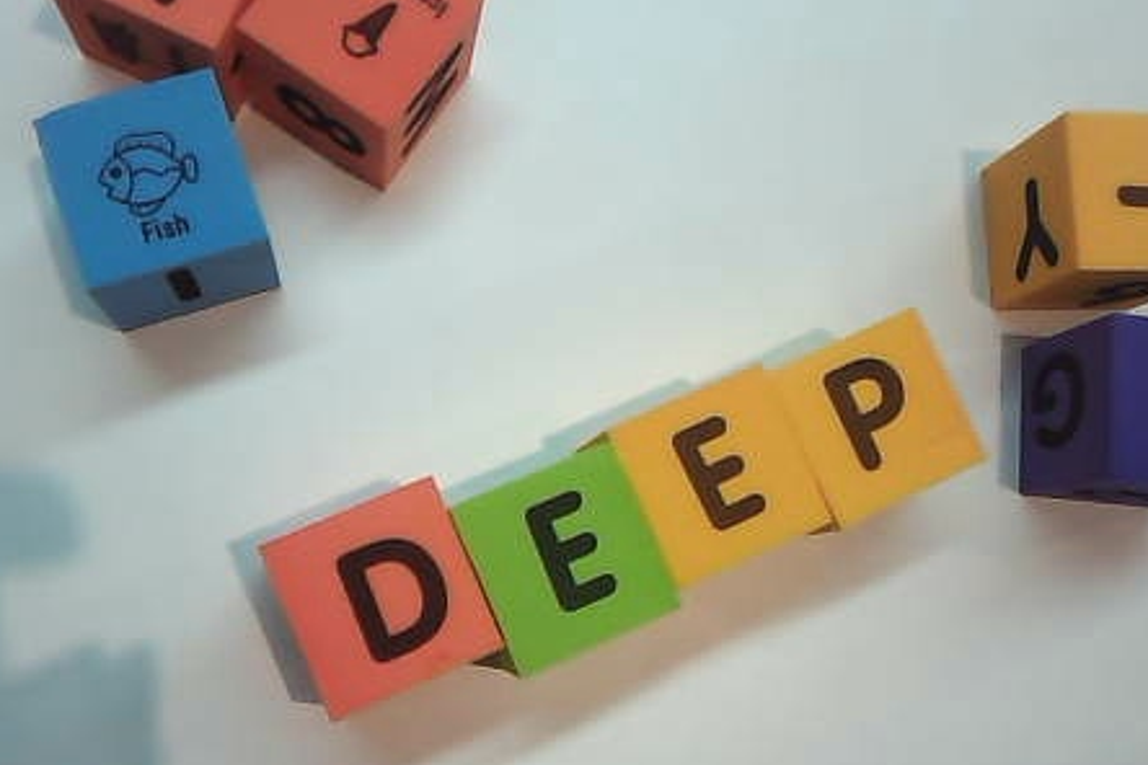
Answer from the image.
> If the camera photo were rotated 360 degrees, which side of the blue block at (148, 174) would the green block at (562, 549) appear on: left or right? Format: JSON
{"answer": "right"}
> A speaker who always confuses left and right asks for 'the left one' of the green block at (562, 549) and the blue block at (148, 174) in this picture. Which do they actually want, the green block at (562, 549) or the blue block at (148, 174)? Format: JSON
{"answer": "the green block"}
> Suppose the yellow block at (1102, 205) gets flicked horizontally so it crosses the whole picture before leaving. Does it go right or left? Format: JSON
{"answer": "left"}
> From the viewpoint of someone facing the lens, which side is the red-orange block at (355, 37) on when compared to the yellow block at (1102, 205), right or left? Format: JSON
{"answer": "right"}
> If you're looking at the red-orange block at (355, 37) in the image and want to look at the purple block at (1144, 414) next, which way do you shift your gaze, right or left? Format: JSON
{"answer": "right"}
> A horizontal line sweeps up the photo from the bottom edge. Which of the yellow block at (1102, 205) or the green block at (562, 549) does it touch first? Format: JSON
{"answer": "the green block"}
